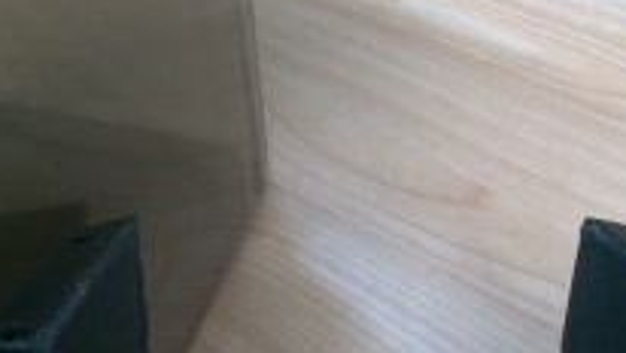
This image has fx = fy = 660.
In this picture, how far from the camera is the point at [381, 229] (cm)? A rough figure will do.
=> 17 cm
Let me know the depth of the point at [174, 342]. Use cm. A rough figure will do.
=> 15 cm
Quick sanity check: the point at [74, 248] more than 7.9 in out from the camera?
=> nope
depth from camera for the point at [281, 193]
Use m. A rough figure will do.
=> 0.18 m
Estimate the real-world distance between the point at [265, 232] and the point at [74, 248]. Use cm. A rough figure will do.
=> 9 cm
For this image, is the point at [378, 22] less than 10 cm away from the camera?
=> nope
